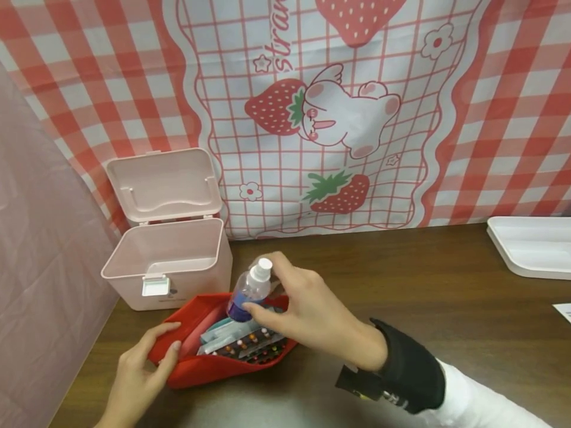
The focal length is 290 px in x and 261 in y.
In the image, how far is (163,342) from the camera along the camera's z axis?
0.374m

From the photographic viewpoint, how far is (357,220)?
690mm

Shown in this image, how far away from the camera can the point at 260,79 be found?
452mm

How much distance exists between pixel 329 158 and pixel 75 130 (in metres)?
0.459

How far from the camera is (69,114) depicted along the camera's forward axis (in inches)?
17.82

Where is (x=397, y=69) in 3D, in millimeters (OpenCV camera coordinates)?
(160, -231, 442)

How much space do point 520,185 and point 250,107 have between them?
1.811ft

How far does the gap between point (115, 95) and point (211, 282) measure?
40.6 cm

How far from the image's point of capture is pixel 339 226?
69.9 centimetres

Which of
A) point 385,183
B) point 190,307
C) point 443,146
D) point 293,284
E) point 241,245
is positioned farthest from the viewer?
point 241,245

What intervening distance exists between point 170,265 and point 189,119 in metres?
0.374

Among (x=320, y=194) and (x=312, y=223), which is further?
(x=312, y=223)

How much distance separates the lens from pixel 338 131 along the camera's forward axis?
1.674 feet

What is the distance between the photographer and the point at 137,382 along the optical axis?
326 millimetres

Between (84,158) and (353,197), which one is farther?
(353,197)

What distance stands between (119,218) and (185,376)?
0.388 meters

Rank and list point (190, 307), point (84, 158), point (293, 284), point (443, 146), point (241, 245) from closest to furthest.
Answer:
point (293, 284)
point (190, 307)
point (84, 158)
point (443, 146)
point (241, 245)

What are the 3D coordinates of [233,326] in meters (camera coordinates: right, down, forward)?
(-0.077, 0.187, 0.426)

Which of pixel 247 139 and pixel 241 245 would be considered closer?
pixel 247 139

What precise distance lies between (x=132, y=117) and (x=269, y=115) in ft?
0.838

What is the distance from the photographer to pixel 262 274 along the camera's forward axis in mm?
290

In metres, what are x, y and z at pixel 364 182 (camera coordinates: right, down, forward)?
(0.157, -0.069, 0.606)

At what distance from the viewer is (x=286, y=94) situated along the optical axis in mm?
473
